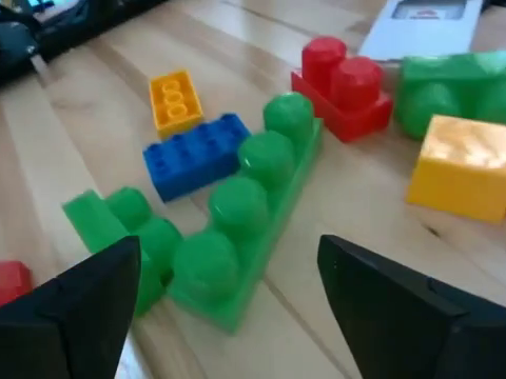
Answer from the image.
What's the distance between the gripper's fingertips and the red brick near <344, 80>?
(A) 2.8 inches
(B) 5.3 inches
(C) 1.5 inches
B

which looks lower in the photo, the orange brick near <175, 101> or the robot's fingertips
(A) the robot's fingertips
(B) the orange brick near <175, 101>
A

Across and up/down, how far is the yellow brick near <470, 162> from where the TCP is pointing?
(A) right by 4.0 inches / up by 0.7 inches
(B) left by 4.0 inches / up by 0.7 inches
A

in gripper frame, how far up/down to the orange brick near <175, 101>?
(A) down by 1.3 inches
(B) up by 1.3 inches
B

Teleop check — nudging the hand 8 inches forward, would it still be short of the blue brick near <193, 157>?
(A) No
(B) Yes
A

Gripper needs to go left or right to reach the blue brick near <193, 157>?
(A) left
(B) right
A

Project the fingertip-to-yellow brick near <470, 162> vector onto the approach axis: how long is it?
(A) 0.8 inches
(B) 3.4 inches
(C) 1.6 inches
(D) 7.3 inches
C

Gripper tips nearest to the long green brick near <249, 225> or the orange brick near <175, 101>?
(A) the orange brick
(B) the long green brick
B

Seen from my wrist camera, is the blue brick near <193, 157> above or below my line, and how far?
Up by 0.3 inches.

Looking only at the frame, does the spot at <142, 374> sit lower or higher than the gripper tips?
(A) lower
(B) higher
A

